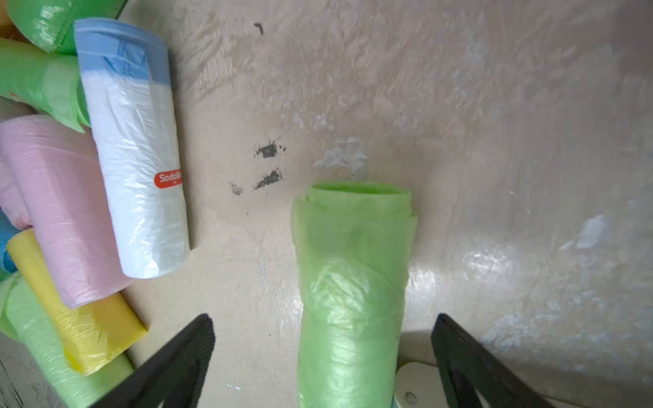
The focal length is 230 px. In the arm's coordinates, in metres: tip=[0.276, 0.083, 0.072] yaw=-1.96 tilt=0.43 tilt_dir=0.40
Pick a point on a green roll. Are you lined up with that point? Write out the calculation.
Green roll: at (80, 390)
Going straight down, the gripper lands at: (332, 314)
Gap right in the image ~ -0.249 m
Gap up in the image ~ -0.136 m
Image right, in the arm's axes = (cos(yaw), sin(yaw)) = (cos(-1.96), sin(-1.96)) = (-0.379, -0.925)
Image up, in the arm's axes = (-sin(yaw), cos(yaw)) = (0.925, -0.379)
Move = gap right * image right + gap up * image up = -0.249 * (-0.379, -0.925) + (-0.136) * (0.925, -0.379) = (-0.031, 0.282) m
New position = tip + move = (0.276, 0.083) + (-0.031, 0.282) = (0.245, 0.365) m
Length of the move = sqrt((-0.031)**2 + 0.282**2) = 0.284 m
Lined up (within 0.02 m)? 0.284 >= 0.02, so no
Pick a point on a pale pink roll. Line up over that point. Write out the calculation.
Pale pink roll: at (51, 155)
Going straight down, the gripper lands at: (332, 314)
Gap right in the image ~ -0.217 m
Gap up in the image ~ 0.069 m
Image right, in the arm's axes = (cos(yaw), sin(yaw)) = (cos(-1.96), sin(-1.96)) = (-0.379, -0.925)
Image up, in the arm's axes = (-sin(yaw), cos(yaw)) = (0.925, -0.379)
Move = gap right * image right + gap up * image up = -0.217 * (-0.379, -0.925) + 0.069 * (0.925, -0.379) = (0.146, 0.175) m
New position = tip + move = (0.276, 0.083) + (0.146, 0.175) = (0.422, 0.258) m
Length of the move = sqrt(0.146**2 + 0.175**2) = 0.228 m
Lined up before the move (within 0.02 m)? 0.228 >= 0.02, so no
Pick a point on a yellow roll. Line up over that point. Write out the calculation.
Yellow roll: at (98, 329)
Going straight down, the gripper lands at: (332, 314)
Gap right in the image ~ -0.224 m
Gap up in the image ~ -0.076 m
Image right, in the arm's axes = (cos(yaw), sin(yaw)) = (cos(-1.96), sin(-1.96)) = (-0.379, -0.925)
Image up, in the arm's axes = (-sin(yaw), cos(yaw)) = (0.925, -0.379)
Move = gap right * image right + gap up * image up = -0.224 * (-0.379, -0.925) + (-0.076) * (0.925, -0.379) = (0.015, 0.236) m
New position = tip + move = (0.276, 0.083) + (0.015, 0.236) = (0.291, 0.319) m
Length of the move = sqrt(0.015**2 + 0.236**2) = 0.236 m
Lined up before the move (within 0.02 m)? 0.236 >= 0.02, so no
